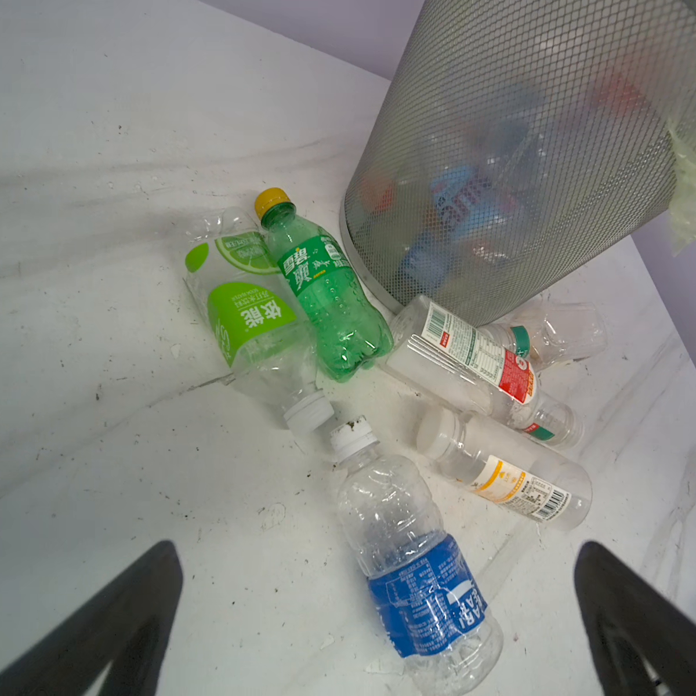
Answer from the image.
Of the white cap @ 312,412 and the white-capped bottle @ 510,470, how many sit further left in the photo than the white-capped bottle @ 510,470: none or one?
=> One
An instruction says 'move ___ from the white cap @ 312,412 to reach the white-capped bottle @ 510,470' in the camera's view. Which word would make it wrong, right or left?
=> Left
